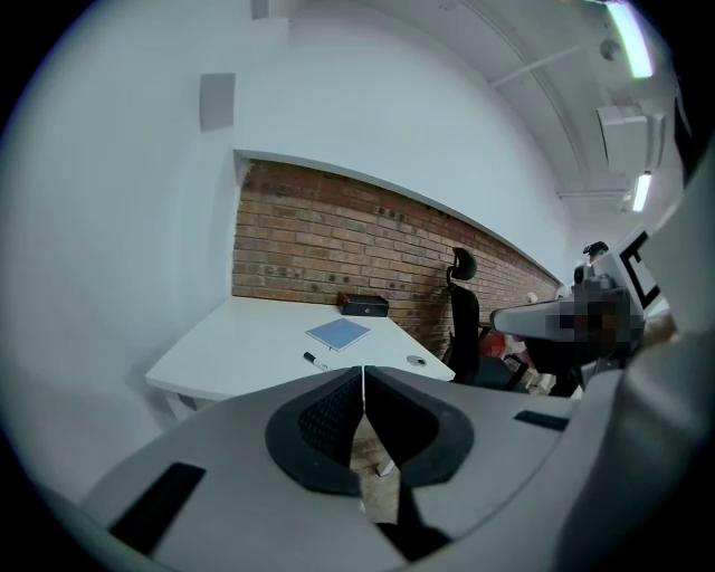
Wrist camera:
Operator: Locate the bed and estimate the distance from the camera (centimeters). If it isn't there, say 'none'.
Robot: none
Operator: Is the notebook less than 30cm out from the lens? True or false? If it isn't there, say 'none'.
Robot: false
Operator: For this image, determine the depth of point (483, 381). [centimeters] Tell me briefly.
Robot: 80.7cm, roughly.
